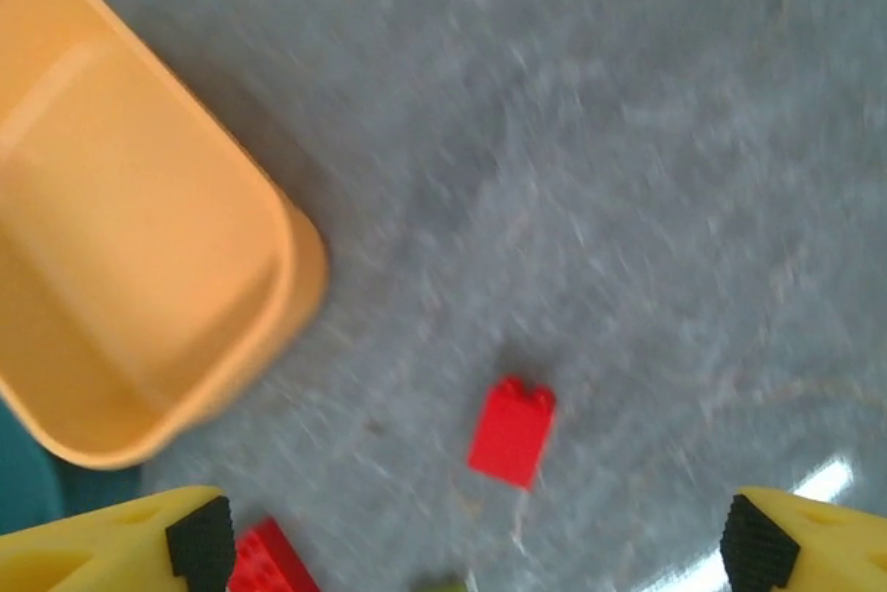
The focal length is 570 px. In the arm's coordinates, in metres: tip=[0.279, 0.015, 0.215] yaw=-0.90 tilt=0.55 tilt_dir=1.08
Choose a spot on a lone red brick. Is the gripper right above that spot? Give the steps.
Lone red brick: pixel (511, 431)
Where the gripper would land: (568, 385)
Gap right in the image ≈ -0.023 m
Gap up in the image ≈ -0.018 m
Image right, in the arm's axes = (cos(yaw), sin(yaw)) = (cos(-0.90), sin(-0.90)) = (0.622, -0.783)
Image up, in the arm's axes = (-sin(yaw), cos(yaw)) = (0.783, 0.622)
Move = gap right × image right + gap up × image up = -0.023 × (0.622, -0.783) + (-0.018) × (0.783, 0.622) = (-0.028, 0.007) m
New position = tip + move = (0.279, 0.015) + (-0.028, 0.007) = (0.251, 0.022) m
Length of the move = √((-0.028)² + 0.007²) = 0.029 m
Lined up (within 0.02 m)? 0.029 ≥ 0.02, so no
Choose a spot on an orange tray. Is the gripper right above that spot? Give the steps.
Orange tray: pixel (132, 273)
Where the gripper would land: (568, 385)
Gap right in the image ≈ -0.249 m
Gap up in the image ≈ 0.060 m
Image right, in the arm's axes = (cos(yaw), sin(yaw)) = (cos(-0.90), sin(-0.90)) = (0.622, -0.783)
Image up, in the arm's axes = (-sin(yaw), cos(yaw)) = (0.783, 0.622)
Move = gap right × image right + gap up × image up = -0.249 × (0.622, -0.783) + 0.060 × (0.783, 0.622) = (-0.108, 0.232) m
New position = tip + move = (0.279, 0.015) + (-0.108, 0.232) = (0.171, 0.247) m
Length of the move = √((-0.108)² + 0.232²) = 0.256 m
Lined up (within 0.02 m)? 0.256 ≥ 0.02, so no
